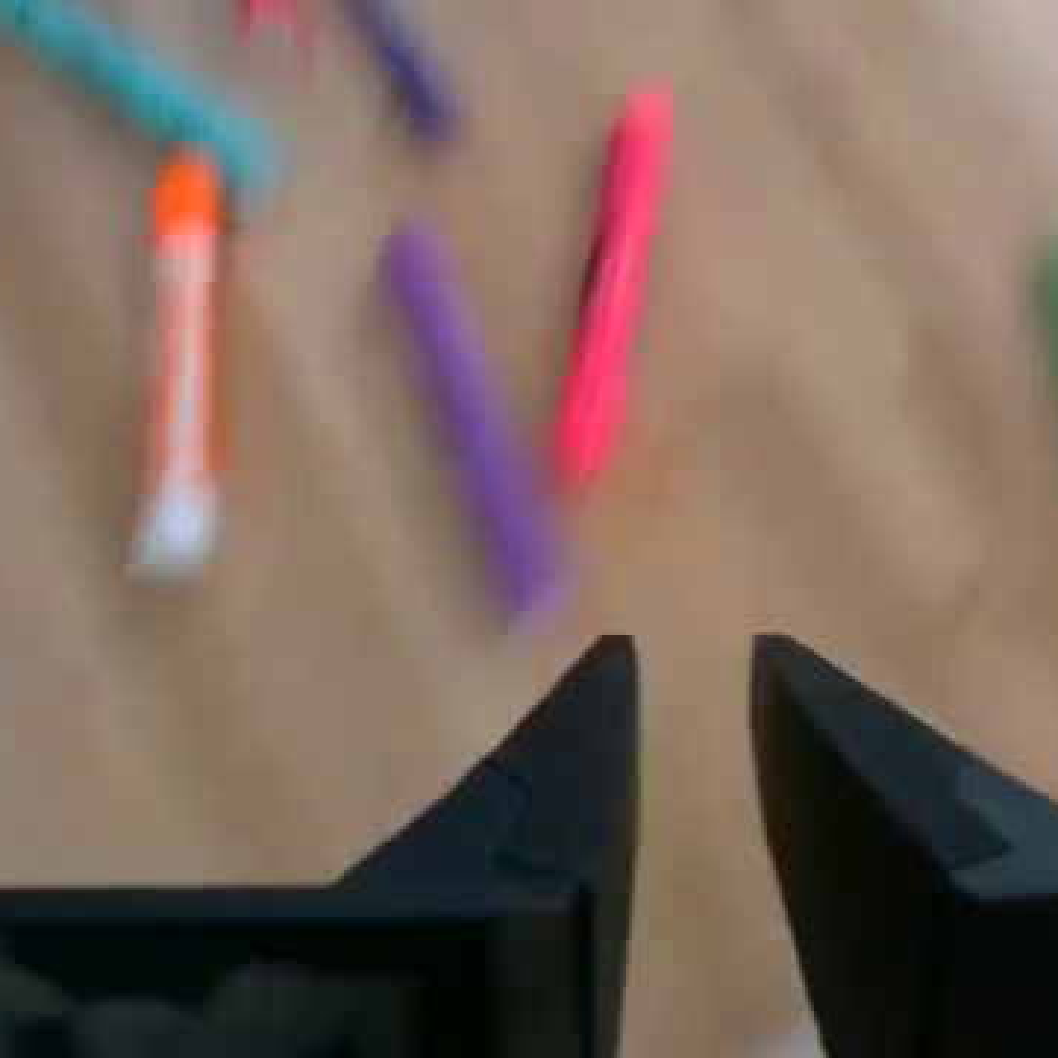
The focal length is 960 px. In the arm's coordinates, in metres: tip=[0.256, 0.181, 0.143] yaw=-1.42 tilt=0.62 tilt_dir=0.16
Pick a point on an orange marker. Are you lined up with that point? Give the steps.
Orange marker: pixel (177, 527)
Spot straight below the gripper: (661, 738)
Gap right in the image ≈ -0.130 m
Gap up in the image ≈ 0.054 m
Image right, in the arm's axes = (cos(yaw), sin(yaw)) = (cos(-1.42), sin(-1.42)) = (0.150, -0.989)
Image up, in the arm's axes = (-sin(yaw), cos(yaw)) = (0.989, 0.150)
Move = gap right * image right + gap up * image up = -0.130 * (0.150, -0.989) + 0.054 * (0.989, 0.150) = (0.034, 0.137) m
Target = tip + move = (0.256, 0.181) + (0.034, 0.137) = (0.290, 0.318) m
Distance to move = sqrt(0.034^2 + 0.137^2) = 0.141 m
Lined up (within 0.02 m)? 0.141 >= 0.02, so no
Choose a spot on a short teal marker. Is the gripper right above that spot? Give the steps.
Short teal marker: pixel (171, 107)
Spot straight below the gripper: (661, 738)
Gap right in the image ≈ -0.148 m
Gap up in the image ≈ 0.186 m
Image right, in the arm's axes = (cos(yaw), sin(yaw)) = (cos(-1.42), sin(-1.42)) = (0.150, -0.989)
Image up, in the arm's axes = (-sin(yaw), cos(yaw)) = (0.989, 0.150)
Move = gap right * image right + gap up * image up = -0.148 * (0.150, -0.989) + 0.186 * (0.989, 0.150) = (0.162, 0.174) m
Target = tip + move = (0.256, 0.181) + (0.162, 0.174) = (0.418, 0.355) m
Distance to move = sqrt(0.162^2 + 0.174^2) = 0.238 m
Lined up (within 0.02 m)? 0.238 >= 0.02, so no
